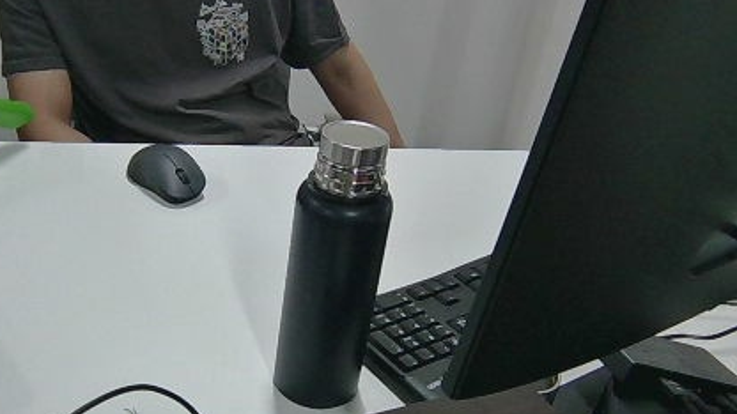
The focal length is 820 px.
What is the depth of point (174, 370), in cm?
67.8
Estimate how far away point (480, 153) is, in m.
1.109
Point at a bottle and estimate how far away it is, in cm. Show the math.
Position in the image: (342, 214)
Endpoints: (289, 257), (380, 271)
Span in pixels = √((380 − 289)² + (271 − 257)²) = 92 px
Physical span ≈ 6.7 cm
Depth = focal length × physical span ÷ span in pixels = 820 × 6.7 ÷ 92 = 59.7 cm
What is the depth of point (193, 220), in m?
0.882
